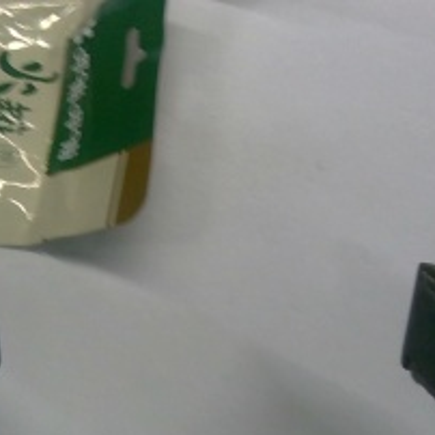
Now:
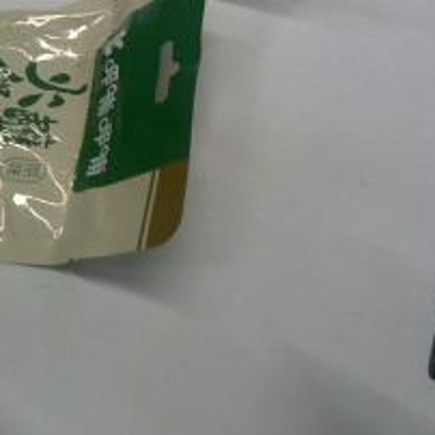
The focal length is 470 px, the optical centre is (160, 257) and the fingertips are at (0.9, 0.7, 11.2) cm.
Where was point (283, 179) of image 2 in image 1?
[244, 163]
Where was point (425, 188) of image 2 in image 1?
[377, 172]
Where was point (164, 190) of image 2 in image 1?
[131, 171]
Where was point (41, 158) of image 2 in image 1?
[15, 144]
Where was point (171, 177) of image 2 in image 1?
[136, 158]
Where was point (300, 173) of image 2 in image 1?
[261, 157]
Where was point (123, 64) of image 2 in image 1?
[93, 54]
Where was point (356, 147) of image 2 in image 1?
[314, 134]
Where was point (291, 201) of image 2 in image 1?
[252, 183]
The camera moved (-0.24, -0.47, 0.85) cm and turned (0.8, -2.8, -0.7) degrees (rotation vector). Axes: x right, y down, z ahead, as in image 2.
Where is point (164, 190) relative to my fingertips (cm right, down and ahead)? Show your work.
Same point in image 1: (131, 171)
Lens distortion: small
Without the rotation = (131, 171) rotated by (-0.8, 2.8, 0.7) degrees = (155, 178)
Disparity in y = 178 − 190 = -12 px
Pixels from centre = 178 − 257 = -79 px
Depth = (focal length × move down − pixels from centre × move ahead) ÷ disparity = (470 × (-0.47) − (-79) × 0.85) ÷ (-12) = (-220.9 − (-67.15)) ÷ (-12) = -153.75 ÷ (-12) = 12.8 cm
Right of the camera = (x − centre x) × depth ÷ focal length = (164 − 160) × 12.8 ÷ 470 = 0.1 cm
Down from the camera = (y − centre y) × depth ÷ focal length = (190 − 257) × 12.8 ÷ 470 = -1.8 cm
Offset = (right, down, depth) − fingertips = (0.1, -1.8, 12.8) − (0.9, 0.7, 11.2) = (-0.8, -2.5, 1.6) cm
Between the fingers? no
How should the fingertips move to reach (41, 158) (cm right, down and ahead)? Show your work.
Same point in image 1: (15, 144)
Lens distortion: small
Without the rotation = (15, 144) rotated by (-0.8, 2.8, 0.7) degrees = (42, 151)
Disparity in y = 151 − 158 = -7 px, too small to triangulate
Estimated depth ≈ 16.8 cm
Right of the camera = (x − centre x) × depth ÷ focal length = (41 − 160) × 16.8 ÷ 470 = -4.3 cm
Down from the camera = (y − centre y) × depth ÷ focal length = (158 − 257) × 16.8 ÷ 470 = -3.5 cm
Offset = (right, down, depth) − fingertips = (-4.3, -3.5, 16.8) − (0.9, 0.7, 11.2) = (-5.2, -4.2, 5.6) cm
Between the fingers? no
